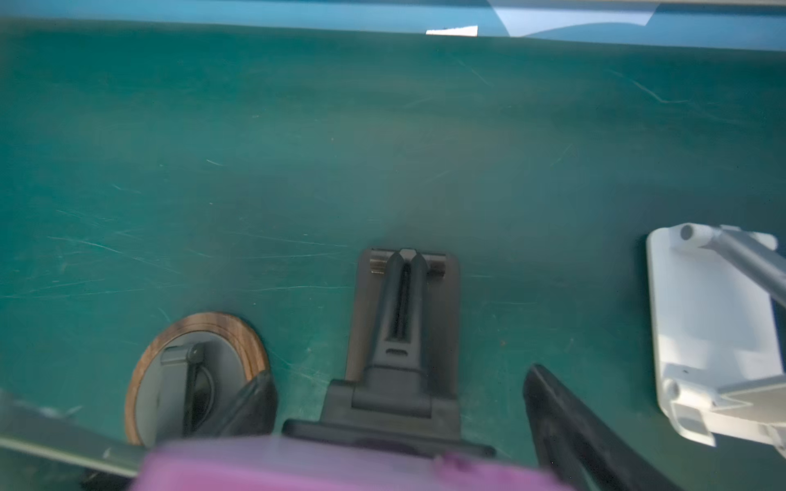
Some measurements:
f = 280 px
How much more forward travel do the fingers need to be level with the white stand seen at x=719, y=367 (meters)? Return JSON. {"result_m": 0.052}
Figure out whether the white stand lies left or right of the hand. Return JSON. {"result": "right"}
